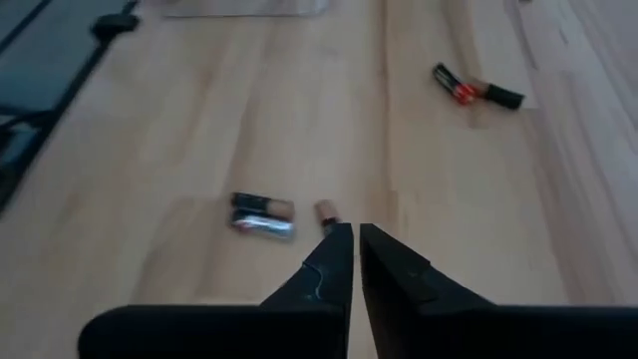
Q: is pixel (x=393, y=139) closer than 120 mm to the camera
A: No
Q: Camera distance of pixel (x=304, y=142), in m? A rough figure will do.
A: Depth: 0.29 m.
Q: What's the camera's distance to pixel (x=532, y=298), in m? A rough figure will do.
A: About 0.21 m from the camera.
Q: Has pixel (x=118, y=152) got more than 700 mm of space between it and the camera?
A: No
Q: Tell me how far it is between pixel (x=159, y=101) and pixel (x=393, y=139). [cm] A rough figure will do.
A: About 24 cm, straight-line.
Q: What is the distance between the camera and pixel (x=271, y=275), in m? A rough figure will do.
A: About 0.23 m.
